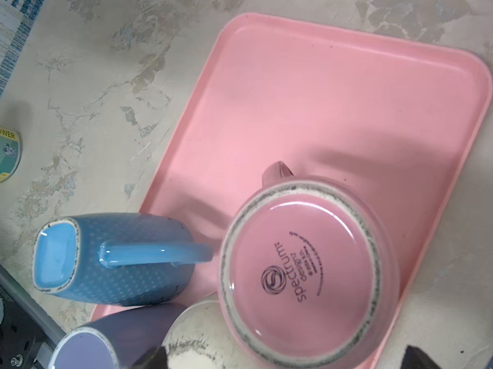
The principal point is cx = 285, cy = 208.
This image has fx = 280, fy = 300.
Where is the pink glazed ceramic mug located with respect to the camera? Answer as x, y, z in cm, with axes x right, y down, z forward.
(1.1, 3.0, 12.0)
